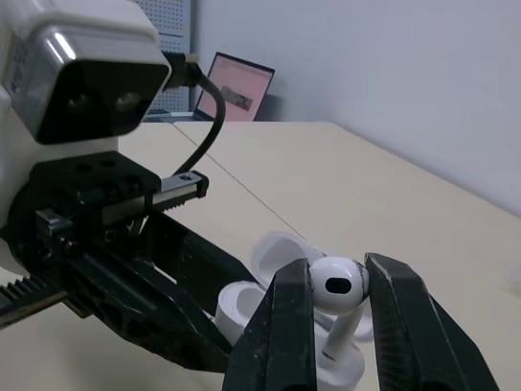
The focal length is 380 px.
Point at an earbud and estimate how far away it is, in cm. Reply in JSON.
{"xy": [339, 278], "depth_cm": 9.2}
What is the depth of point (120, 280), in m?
0.122
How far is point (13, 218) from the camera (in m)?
0.131
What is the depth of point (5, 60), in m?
0.109
